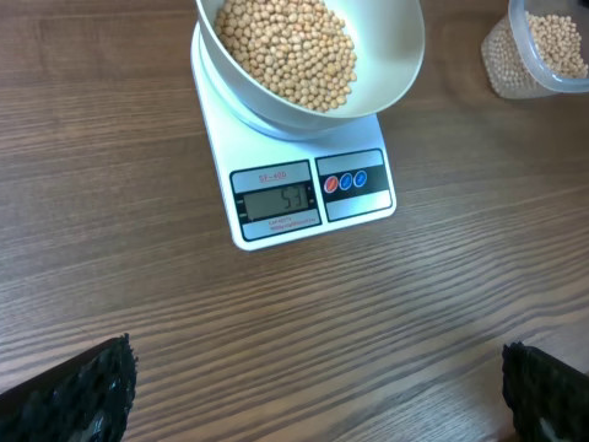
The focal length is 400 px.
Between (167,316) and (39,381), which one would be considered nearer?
(39,381)

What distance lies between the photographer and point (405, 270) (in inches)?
14.38

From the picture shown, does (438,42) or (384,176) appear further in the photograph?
(438,42)

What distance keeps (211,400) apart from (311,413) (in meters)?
0.079

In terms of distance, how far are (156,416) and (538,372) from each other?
0.270 metres

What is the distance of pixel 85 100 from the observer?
305 mm

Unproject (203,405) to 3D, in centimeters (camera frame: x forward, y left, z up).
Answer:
(29.3, 6.6, -13.3)

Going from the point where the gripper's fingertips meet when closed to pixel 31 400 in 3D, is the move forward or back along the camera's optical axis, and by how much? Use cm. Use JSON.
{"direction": "back", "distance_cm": 2.7}

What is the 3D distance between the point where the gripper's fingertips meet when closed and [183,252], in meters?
0.231

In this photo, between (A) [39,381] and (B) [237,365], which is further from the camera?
(B) [237,365]

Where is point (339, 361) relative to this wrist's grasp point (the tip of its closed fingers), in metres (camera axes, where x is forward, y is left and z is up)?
(0.236, -0.030, -0.084)

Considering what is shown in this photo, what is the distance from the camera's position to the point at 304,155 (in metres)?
0.328

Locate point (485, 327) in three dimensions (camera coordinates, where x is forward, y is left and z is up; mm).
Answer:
(384, -192, -107)

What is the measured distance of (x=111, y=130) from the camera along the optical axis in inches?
12.08

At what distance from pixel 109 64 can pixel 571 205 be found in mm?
507

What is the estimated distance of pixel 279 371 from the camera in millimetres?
314

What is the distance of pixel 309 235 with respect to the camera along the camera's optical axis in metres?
0.328

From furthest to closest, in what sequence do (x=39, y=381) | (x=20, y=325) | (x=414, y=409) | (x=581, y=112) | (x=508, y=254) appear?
(x=581, y=112)
(x=508, y=254)
(x=414, y=409)
(x=20, y=325)
(x=39, y=381)

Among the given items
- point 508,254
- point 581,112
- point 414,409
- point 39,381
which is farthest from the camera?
point 581,112

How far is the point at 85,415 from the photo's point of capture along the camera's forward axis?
82mm

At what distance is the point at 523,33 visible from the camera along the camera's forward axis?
374 mm

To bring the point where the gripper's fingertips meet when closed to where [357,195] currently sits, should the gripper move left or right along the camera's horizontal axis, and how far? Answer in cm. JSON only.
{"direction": "right", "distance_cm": 4.8}

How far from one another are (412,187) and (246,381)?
0.760 feet

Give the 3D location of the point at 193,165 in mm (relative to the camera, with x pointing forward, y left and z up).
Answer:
(321, 79, 44)

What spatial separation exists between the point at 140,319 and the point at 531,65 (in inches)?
16.53

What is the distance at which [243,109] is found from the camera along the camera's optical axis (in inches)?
11.83

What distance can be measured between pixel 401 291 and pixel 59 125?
0.997 feet
